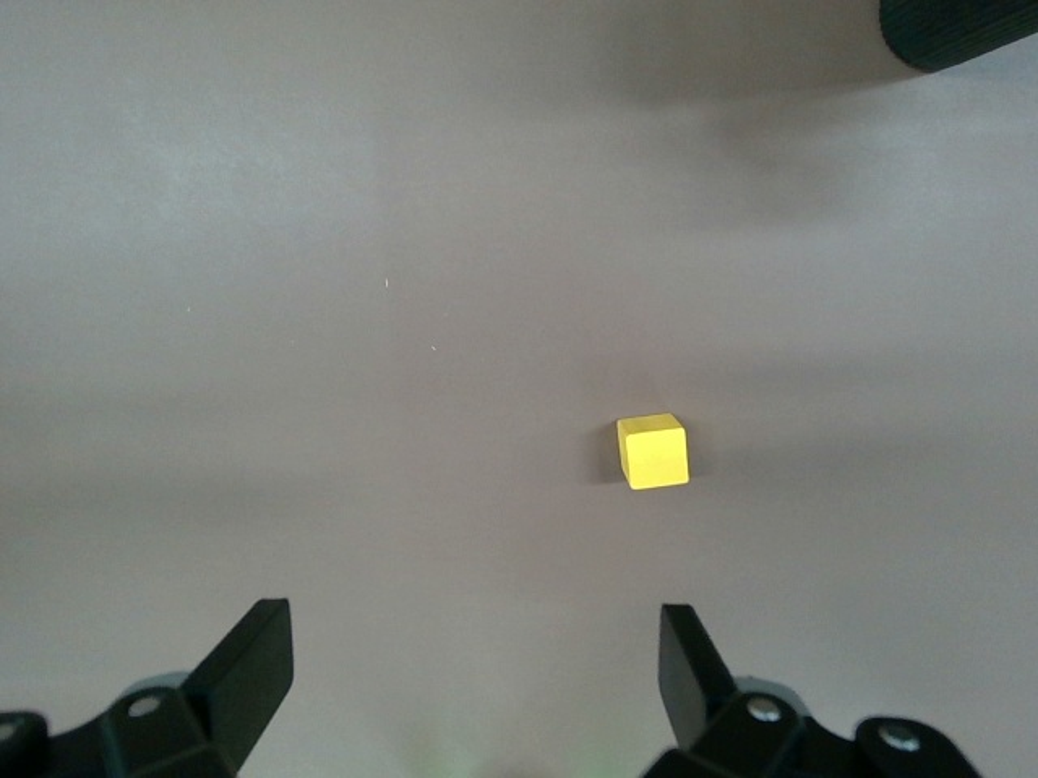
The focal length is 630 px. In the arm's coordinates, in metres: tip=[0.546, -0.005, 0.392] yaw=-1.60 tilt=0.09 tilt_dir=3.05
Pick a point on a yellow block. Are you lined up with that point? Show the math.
Yellow block: pixel (652, 451)
Spot straight below the gripper: (508, 367)
Error right in the picture ~ 0.119 m
Error up in the picture ~ -0.064 m
Picture right, in the arm's axes = (cos(yaw), sin(yaw)) = (cos(-1.60), sin(-1.60)) = (-0.029, -1.000)
Picture up, in the arm's axes = (-sin(yaw), cos(yaw)) = (1.000, -0.029)
Move = error right * picture right + error up * picture up = 0.119 * (-0.029, -1.000) + (-0.064) * (1.000, -0.029) = (-0.067, -0.117) m
Goal = tip + move = (0.546, -0.005) + (-0.067, -0.117) = (0.479, -0.122) m
Length of the move = sqrt((-0.067)**2 + (-0.117)**2) = 0.135 m
Lined up (within 0.02 m)? 0.135 >= 0.02, so no
